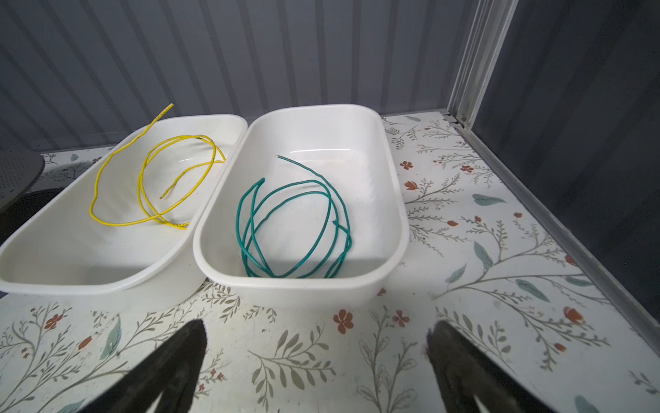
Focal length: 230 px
Which sits in front relative to the camera, the spot at (158, 311) or the spot at (445, 117)?
For the spot at (158, 311) versus the spot at (445, 117), closer to the camera is the spot at (158, 311).
Does the spot at (418, 86) fall at a range of less than 23 cm from the camera?
Nope
What is the Euclidean distance between the spot at (418, 86) and the spot at (158, 311), in cm?
The distance from the spot at (418, 86) to the spot at (158, 311) is 49.0 cm.
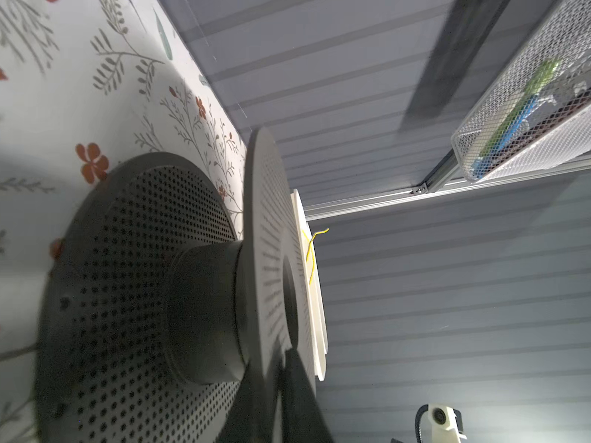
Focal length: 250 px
Which sits in front relative to the camera, the spot at (550, 139) or the spot at (238, 28)?
For the spot at (550, 139) versus the spot at (238, 28), closer to the camera is the spot at (238, 28).
Does the spot at (55, 82) fall at a range of less than 5.5 cm from the camera?
Nope
What is the Euclidean distance between the spot at (550, 139) and the spot at (238, 28), in cm?
The distance from the spot at (550, 139) to the spot at (238, 28) is 36.6 cm.
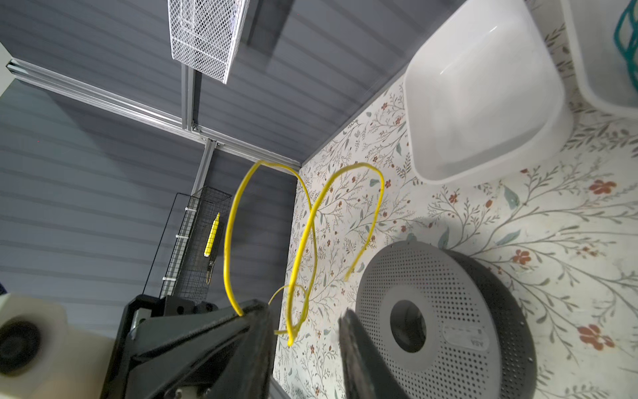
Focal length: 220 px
Which sits in front relative to the camera, the spot at (344, 321) or the spot at (269, 242)?
For the spot at (344, 321) versus the spot at (269, 242), closer to the camera is the spot at (344, 321).
Does the spot at (447, 259) fall at a range of less than 20 cm from the camera?
Nope
What is the Euclidean distance between the spot at (337, 352) and the spot at (344, 321), in cm?
The distance from the spot at (337, 352) to the spot at (344, 321) is 47.9 cm.
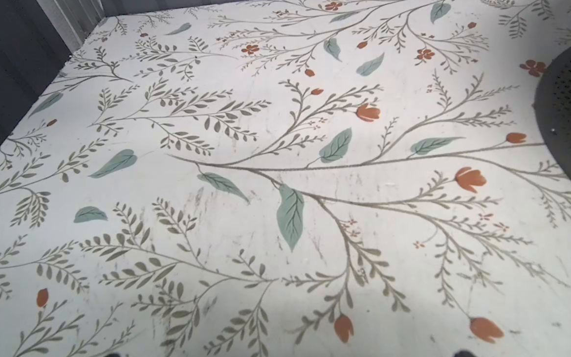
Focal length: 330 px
Which sits in front relative to the camera, the spot at (241, 204) or the spot at (244, 5)?
For the spot at (241, 204) versus the spot at (244, 5), closer to the camera is the spot at (241, 204).
Does the spot at (315, 216) fall at a range of less than 35 cm from the camera?
Yep
What is the Euclidean distance between the spot at (331, 254) and the spot at (241, 204), in cm?
The distance from the spot at (331, 254) to the spot at (241, 204) is 5.9 cm.
